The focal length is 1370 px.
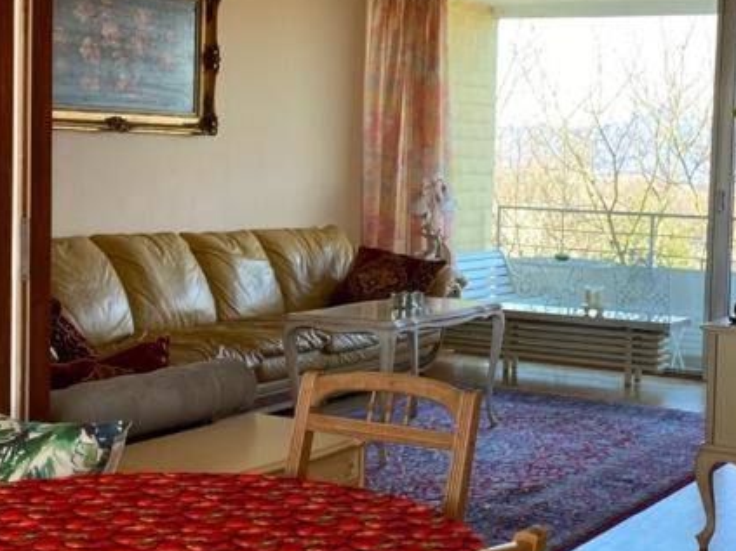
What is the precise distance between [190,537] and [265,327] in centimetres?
484

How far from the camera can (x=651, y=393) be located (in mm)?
7441

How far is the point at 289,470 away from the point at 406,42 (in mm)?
5917

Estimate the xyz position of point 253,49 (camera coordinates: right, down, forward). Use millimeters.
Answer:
(-614, -1228, 7558)

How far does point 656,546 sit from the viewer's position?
4491mm

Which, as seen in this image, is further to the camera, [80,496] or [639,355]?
[639,355]

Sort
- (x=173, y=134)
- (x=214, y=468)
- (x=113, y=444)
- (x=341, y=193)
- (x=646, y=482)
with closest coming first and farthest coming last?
(x=113, y=444) → (x=214, y=468) → (x=646, y=482) → (x=173, y=134) → (x=341, y=193)

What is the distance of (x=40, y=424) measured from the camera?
9.18 ft

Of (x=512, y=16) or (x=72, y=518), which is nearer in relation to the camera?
(x=72, y=518)

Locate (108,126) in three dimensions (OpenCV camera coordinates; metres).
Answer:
(-1.22, -0.71, 6.68)

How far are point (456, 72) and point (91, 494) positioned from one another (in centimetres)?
684

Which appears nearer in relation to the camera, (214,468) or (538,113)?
(214,468)

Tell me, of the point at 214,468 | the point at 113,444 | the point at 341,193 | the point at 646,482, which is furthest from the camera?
the point at 341,193

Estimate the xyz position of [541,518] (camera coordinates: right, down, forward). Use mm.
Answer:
(614, 859, 4808)

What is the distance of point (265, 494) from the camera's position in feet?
7.22

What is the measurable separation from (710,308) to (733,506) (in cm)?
262

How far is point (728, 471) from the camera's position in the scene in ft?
18.4

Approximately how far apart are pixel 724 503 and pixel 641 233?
3732 mm

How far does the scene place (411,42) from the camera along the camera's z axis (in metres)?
8.18

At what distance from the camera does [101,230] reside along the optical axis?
677 cm

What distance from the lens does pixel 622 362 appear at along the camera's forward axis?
7.50 meters

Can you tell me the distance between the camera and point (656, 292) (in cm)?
850

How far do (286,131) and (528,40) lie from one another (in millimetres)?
2001
